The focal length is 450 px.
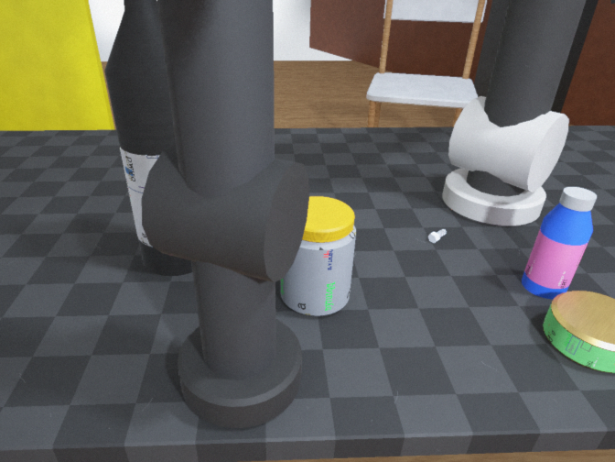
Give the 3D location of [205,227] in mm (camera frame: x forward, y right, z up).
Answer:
(277, -65, 2)

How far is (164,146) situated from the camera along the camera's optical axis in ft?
1.465

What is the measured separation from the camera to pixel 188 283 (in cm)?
52.0

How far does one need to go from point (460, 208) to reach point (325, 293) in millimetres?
313

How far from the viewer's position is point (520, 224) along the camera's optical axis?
2.143 ft

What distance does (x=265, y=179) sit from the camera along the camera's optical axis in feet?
0.895

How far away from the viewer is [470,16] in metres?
1.960

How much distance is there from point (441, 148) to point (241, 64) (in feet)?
2.454

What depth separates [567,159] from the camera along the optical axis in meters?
0.877

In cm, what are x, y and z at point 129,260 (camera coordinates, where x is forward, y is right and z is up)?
(55.4, -22.7, -3.8)

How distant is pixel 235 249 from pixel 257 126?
7.6cm

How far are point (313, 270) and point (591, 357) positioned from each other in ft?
0.877

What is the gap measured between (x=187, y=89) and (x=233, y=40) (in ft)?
0.123

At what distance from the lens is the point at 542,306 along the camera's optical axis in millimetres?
510

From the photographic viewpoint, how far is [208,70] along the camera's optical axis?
0.768 feet

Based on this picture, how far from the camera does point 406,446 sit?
374 millimetres

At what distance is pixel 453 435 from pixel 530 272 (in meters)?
0.238

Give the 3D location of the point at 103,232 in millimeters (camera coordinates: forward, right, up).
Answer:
(608, -286, -2)
